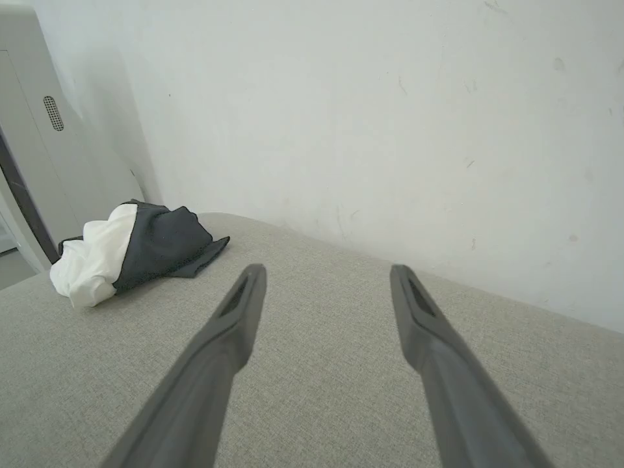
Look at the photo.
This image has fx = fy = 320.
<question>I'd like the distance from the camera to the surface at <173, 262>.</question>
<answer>about 418 millimetres</answer>
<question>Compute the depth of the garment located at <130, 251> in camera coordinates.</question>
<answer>about 390 millimetres</answer>
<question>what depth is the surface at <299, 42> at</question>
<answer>about 556 millimetres</answer>
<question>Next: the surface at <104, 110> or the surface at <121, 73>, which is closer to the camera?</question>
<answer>the surface at <121, 73></answer>
